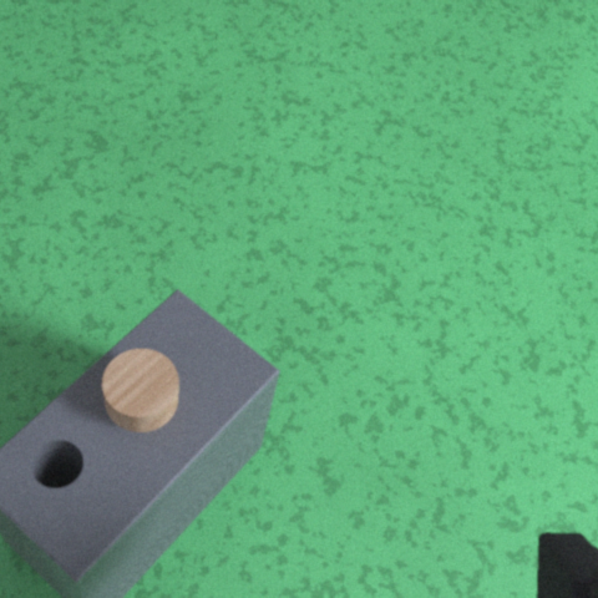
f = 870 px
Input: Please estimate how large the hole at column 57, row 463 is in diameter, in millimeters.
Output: 11 mm
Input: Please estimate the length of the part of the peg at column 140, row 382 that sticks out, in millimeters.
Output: 8 mm
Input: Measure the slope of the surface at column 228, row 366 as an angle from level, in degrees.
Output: 0°
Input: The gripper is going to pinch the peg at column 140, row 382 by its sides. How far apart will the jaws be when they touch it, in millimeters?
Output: 16 mm
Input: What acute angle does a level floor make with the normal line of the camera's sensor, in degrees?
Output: 58°
